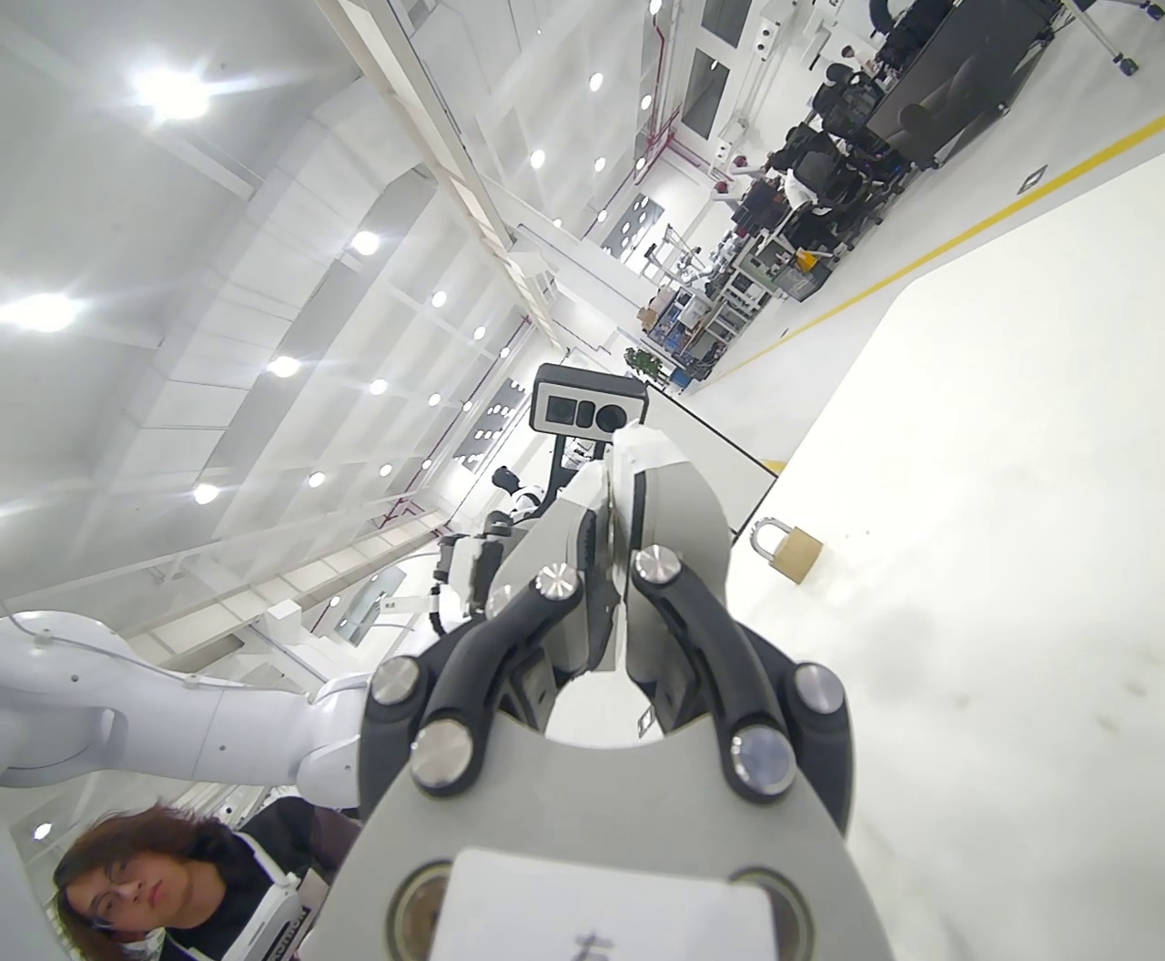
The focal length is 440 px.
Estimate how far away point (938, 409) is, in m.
0.359
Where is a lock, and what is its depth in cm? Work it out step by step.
Location: (795, 555)
Opposite edges: (770, 565), (795, 527)
Size in pixels = √((795 - 770)² + (565 - 527)²) = 45 px
Real size ≈ 4.2 cm
Distance from the camera = focal length · real size / size in pixels = 440 · 4.2 / 45 = 41.1 cm
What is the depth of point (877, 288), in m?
2.901
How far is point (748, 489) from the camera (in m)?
2.332
